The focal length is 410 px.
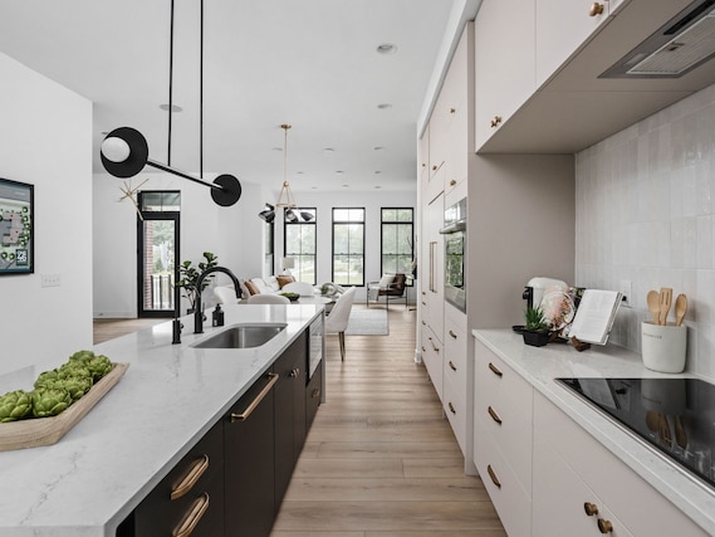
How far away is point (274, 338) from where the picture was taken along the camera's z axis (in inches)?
80.5

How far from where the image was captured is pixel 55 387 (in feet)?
3.27

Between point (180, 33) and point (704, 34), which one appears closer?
point (704, 34)

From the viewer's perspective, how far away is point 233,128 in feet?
17.3

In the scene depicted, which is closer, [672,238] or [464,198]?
[672,238]

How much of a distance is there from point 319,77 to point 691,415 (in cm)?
357

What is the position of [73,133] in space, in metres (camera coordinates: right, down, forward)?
(-2.70, -1.28, 4.05)

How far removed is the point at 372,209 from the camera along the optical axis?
10.7 metres

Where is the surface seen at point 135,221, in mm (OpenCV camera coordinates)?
(-4384, -918, 8357)

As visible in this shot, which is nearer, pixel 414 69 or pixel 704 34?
pixel 704 34

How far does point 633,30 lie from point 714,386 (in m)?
1.06

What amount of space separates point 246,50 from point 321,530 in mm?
3207

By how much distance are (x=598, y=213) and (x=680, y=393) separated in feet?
3.43

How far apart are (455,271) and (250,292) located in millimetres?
4811

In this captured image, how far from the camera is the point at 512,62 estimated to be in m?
1.60

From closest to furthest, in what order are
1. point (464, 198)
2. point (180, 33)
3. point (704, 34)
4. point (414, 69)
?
1. point (704, 34)
2. point (464, 198)
3. point (180, 33)
4. point (414, 69)

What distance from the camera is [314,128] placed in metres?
5.23

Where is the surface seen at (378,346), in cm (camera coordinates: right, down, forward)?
(30, 108, 572)

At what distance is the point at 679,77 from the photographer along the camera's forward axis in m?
1.24

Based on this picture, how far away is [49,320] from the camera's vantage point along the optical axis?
377cm

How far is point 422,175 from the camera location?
14.9 feet

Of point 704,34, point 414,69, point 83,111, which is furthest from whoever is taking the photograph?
point 83,111

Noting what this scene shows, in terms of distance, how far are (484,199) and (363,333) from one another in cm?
469
